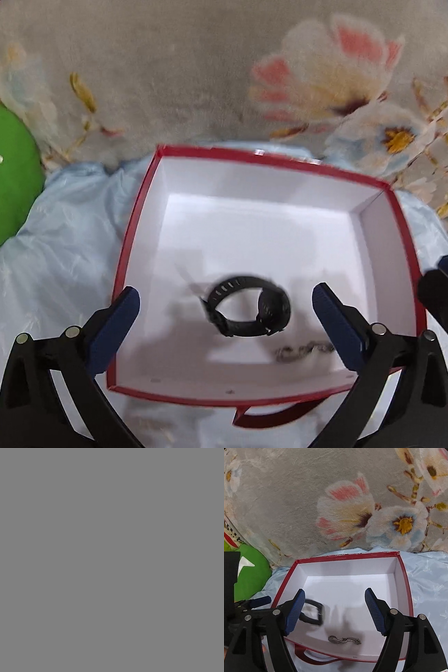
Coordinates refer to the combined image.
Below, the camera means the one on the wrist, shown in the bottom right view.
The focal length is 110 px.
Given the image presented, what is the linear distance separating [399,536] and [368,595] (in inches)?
10.57

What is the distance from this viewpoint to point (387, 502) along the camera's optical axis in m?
0.22

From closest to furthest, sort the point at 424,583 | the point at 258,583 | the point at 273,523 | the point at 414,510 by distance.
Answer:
the point at 414,510
the point at 424,583
the point at 273,523
the point at 258,583

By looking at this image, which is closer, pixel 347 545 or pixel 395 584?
pixel 395 584

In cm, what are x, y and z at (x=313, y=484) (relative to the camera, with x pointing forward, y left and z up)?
(21.0, 5.5, 18.5)

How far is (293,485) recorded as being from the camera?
212 mm

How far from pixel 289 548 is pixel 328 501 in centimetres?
25.1

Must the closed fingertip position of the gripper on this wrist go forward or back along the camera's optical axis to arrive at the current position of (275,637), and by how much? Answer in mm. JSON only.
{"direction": "back", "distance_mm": 83}

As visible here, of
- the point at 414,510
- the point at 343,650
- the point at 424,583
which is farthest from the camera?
the point at 424,583

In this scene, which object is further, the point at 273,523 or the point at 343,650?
the point at 273,523

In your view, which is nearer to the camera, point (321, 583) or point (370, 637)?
point (370, 637)

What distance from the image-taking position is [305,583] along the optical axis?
0.38 metres

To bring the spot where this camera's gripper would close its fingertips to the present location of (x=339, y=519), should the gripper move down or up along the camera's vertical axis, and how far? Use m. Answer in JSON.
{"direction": "up", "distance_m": 0.154}

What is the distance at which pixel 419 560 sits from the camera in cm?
27.2

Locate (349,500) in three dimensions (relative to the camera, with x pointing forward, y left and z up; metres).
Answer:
(0.237, -0.033, 0.148)

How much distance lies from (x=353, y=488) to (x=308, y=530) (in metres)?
0.19

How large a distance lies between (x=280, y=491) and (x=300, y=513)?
0.09 m

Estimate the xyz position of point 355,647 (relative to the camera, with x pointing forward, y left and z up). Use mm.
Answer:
(185, -46, -204)

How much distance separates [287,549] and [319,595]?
0.747 ft

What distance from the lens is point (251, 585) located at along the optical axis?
42.3 cm

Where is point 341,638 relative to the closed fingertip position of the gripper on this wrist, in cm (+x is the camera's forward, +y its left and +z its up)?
(8.1, -1.3, -14.9)

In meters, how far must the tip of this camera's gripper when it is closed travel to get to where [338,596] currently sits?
0.19

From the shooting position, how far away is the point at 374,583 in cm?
30.1

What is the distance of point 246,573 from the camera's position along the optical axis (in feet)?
1.34

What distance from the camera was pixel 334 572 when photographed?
350 millimetres

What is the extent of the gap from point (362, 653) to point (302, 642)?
0.533ft

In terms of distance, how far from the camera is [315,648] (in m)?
0.20
